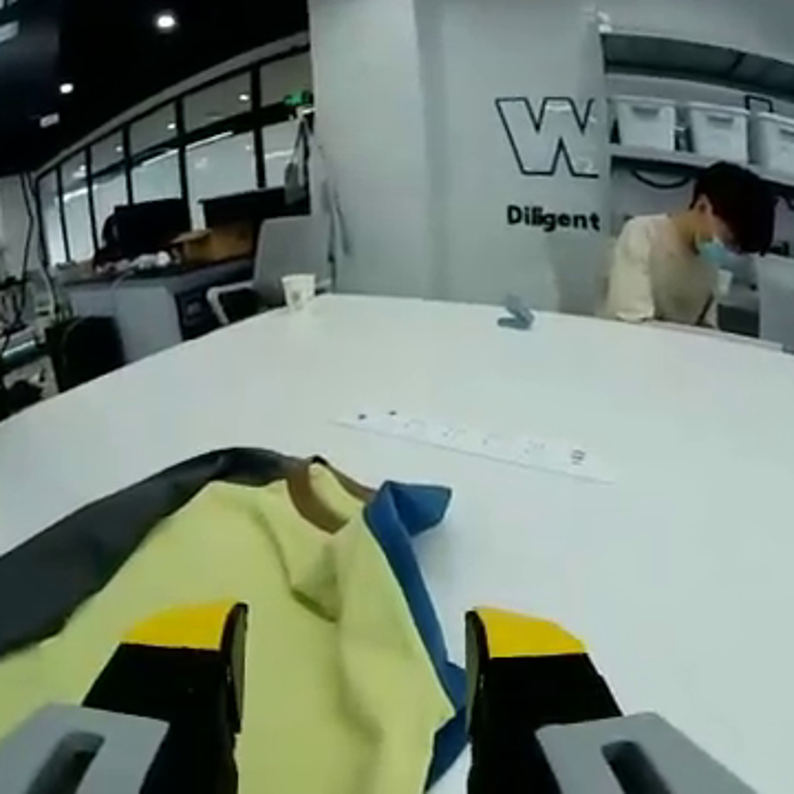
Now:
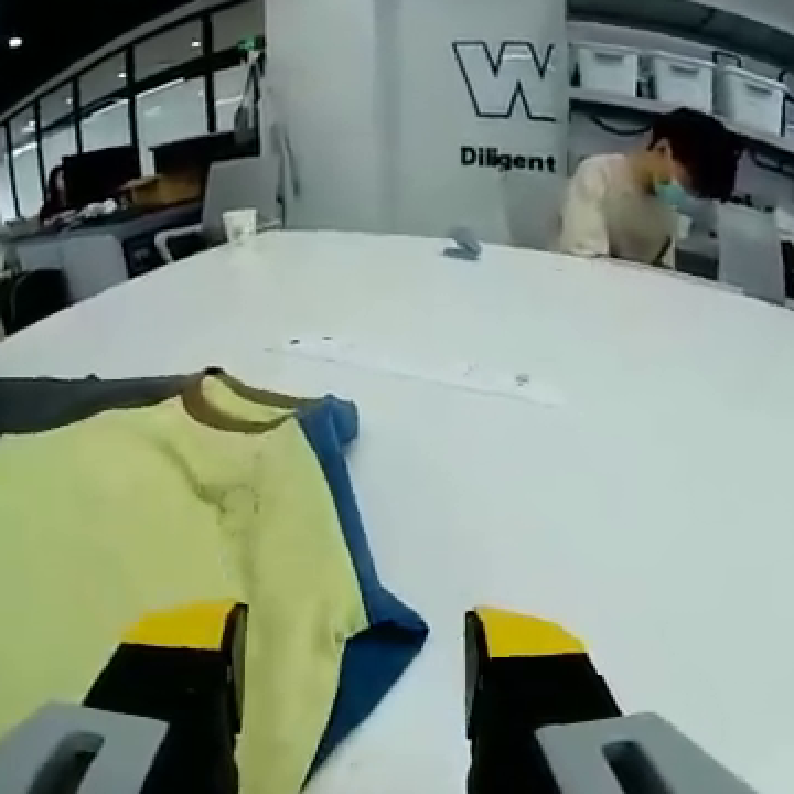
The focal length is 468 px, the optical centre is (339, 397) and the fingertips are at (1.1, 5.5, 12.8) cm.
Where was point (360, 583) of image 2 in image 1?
[438, 674]
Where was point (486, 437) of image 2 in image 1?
[547, 514]
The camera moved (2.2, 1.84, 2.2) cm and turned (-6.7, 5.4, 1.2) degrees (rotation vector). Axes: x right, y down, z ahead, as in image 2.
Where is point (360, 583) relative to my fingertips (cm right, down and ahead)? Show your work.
Same point in image 1: (438, 674)
Lens distortion: too large to triangulate
Estimated depth ≈ 21.5 cm
Right of the camera ≈ 1.0 cm
Down from the camera ≈ 9.1 cm
Offset = (right, down, depth) - fingertips = (1.0, 9.1, 21.5) - (1.1, 5.5, 12.8) = (-0.1, 3.6, 8.7) cm
Between the fingers? no
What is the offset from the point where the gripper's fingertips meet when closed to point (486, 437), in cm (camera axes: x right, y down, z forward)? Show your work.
Same point in image 1: (547, 514)
Lens distortion: too large to triangulate
Estimated depth ≈ 32.7 cm
Right of the camera ≈ 10.7 cm
Down from the camera ≈ 2.9 cm
Offset = (right, down, depth) - fingertips = (10.7, 2.9, 32.7) - (1.1, 5.5, 12.8) = (9.6, -2.6, 19.9) cm
Between the fingers? no
